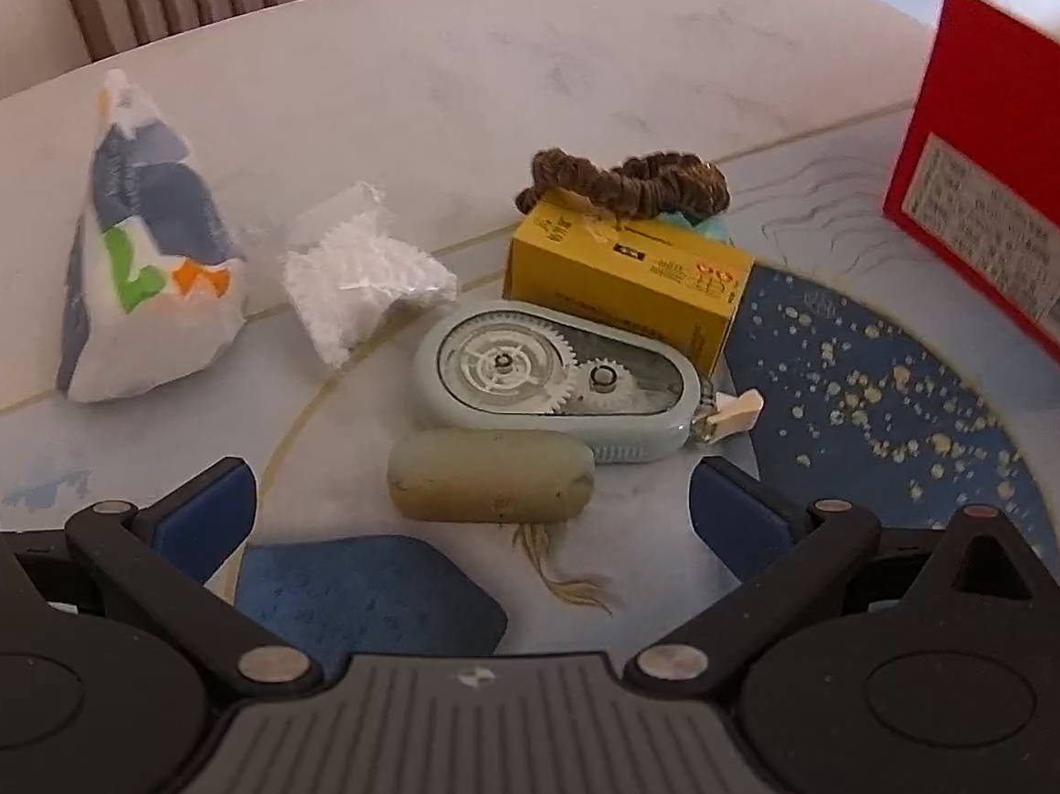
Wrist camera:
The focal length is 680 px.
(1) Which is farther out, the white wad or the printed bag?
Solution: It's the white wad.
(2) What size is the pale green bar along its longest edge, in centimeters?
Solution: 5.1 centimeters or so.
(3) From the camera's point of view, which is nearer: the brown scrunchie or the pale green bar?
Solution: Going with the pale green bar.
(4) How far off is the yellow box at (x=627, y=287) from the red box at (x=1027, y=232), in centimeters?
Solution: That's roughly 16.3 centimeters.
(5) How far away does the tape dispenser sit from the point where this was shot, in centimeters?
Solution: Its depth is about 18.9 centimeters.
